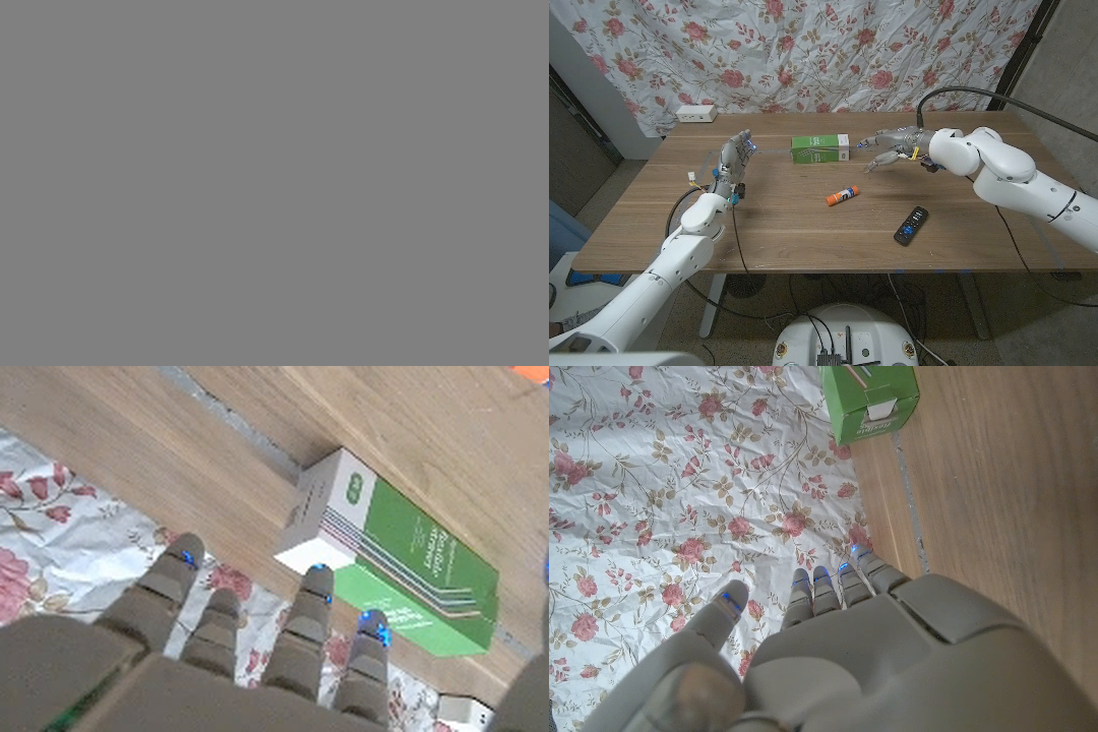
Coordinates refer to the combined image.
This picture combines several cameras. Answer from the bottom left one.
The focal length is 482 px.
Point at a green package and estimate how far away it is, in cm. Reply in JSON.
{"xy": [409, 554], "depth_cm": 37.6}
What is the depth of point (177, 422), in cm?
38.7
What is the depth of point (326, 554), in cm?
33.9
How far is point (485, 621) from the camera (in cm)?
42.0
